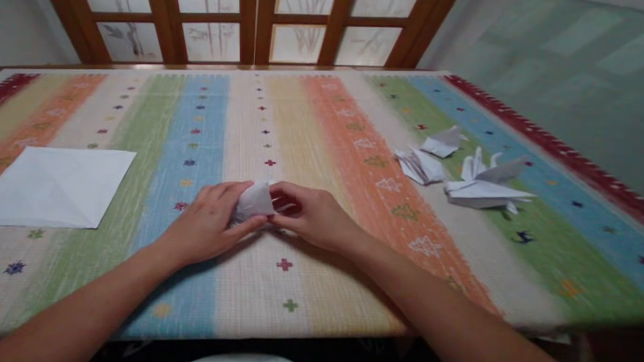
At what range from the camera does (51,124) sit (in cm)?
48.6

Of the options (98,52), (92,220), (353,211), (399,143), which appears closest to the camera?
(92,220)

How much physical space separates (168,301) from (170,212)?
0.157 meters

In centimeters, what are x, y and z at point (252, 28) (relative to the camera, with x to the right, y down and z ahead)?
(-48.2, -143.9, 192.2)

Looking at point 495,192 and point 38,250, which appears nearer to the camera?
point 38,250

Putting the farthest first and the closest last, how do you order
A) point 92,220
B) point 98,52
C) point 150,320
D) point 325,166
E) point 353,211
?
point 98,52
point 325,166
point 353,211
point 92,220
point 150,320

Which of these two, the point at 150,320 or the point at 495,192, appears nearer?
the point at 150,320

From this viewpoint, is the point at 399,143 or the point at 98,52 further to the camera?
the point at 98,52

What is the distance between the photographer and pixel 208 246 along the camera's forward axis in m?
0.324

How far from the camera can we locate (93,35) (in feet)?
5.334

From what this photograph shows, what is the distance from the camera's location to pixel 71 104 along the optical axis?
54.8cm

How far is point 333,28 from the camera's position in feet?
6.809

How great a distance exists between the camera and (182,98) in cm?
64.3

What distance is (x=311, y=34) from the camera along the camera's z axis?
2.079 meters

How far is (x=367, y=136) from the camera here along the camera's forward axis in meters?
0.646

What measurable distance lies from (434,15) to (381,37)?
0.332 meters

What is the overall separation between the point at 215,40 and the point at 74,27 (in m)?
0.984

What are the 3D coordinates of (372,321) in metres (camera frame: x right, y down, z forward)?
(0.050, 0.208, 0.368)

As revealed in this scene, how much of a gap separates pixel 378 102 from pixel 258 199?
0.546m

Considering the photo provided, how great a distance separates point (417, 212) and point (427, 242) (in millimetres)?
63

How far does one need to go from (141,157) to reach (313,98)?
1.524 feet

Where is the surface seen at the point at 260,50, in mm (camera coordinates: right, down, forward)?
(-456, -1314, 2081)

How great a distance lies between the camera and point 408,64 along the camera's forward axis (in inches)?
95.36
